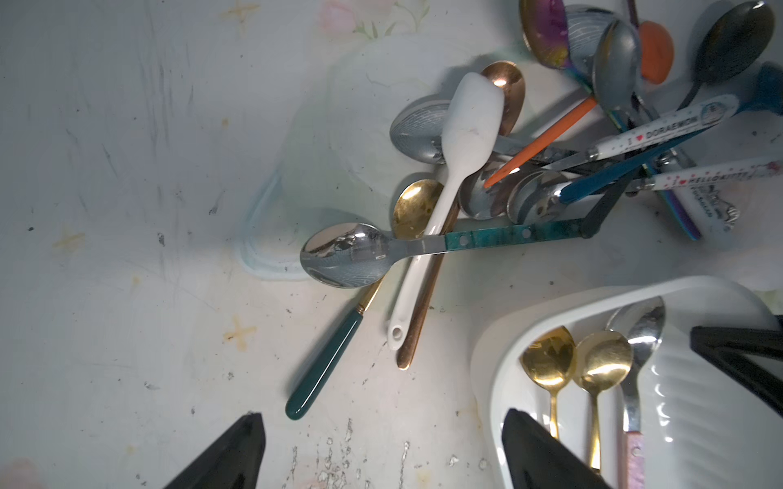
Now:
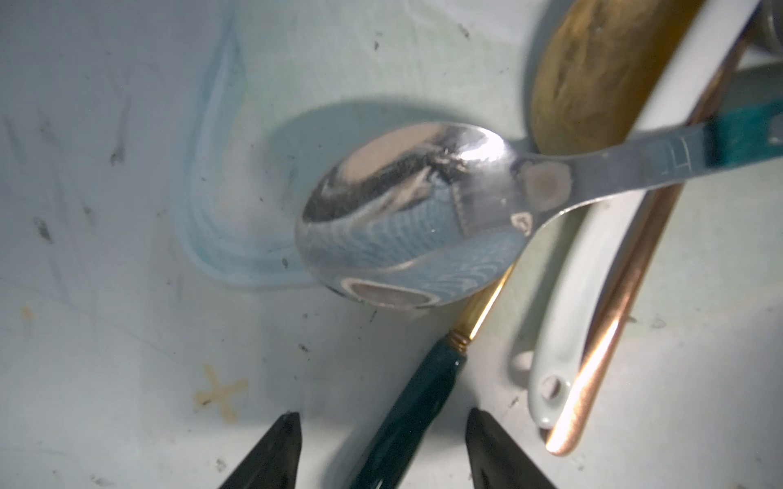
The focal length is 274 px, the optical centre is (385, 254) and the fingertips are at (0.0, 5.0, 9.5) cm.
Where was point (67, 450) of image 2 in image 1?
[133, 365]
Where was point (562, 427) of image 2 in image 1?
[403, 354]
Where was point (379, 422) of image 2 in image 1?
[319, 349]
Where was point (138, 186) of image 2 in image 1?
[220, 225]
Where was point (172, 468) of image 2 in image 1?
[199, 377]
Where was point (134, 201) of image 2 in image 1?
[216, 232]
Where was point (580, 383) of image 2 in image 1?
[411, 334]
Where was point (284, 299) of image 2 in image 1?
[283, 286]
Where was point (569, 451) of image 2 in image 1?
[407, 368]
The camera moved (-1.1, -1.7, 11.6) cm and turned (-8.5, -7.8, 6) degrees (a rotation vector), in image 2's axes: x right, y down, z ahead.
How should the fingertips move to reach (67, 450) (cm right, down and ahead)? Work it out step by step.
Same point in image 1: (133, 365)
Lens distortion: small
Corrected for the turn = (133, 365) rotated by (8.5, 7.8, -6) degrees = (213, 332)
Parallax in x = 213 - 67 = 146 px
Pixels from centre = 213 - 385 = -172 px
Depth = (focal length * move right - pixels from centre * move ahead) / parallax = (274 * (-1.1) - (-172) * 11.6) / 146 = (-301.4 - (-1995.2)) / 146 = 1693.8 / 146 = 11.6 cm
Right of the camera: about -13.5 cm
Down from the camera: about 7.8 cm
Offset = (right, down, depth) - fingertips = (-13.5, 7.8, 11.6) - (0.0, 5.0, 9.5) = (-13.5, 2.8, 2.1) cm
Between the fingers? no
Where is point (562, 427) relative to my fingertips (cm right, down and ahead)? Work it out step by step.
Same point in image 1: (403, 354)
Lens distortion: small
Corrected for the turn = (403, 354) rotated by (8.5, 7.8, -6) degrees = (448, 307)
Parallax in y = 307 - 427 = -120 px
Pixels from centre = 307 - 254 = 53 px
Depth = (focal length * move down - pixels from centre * move ahead) / parallax = (274 * (-1.7) - 53 * 11.6) / (-120) = (-465.8 - 614.8) / (-120) = -1080.6 / (-120) = 9.0 cm
Right of the camera: about 5.8 cm
Down from the camera: about 5.3 cm
Offset = (right, down, depth) - fingertips = (5.8, 5.3, 9.0) - (0.0, 5.0, 9.5) = (5.8, 0.3, -0.5) cm
Between the fingers? no
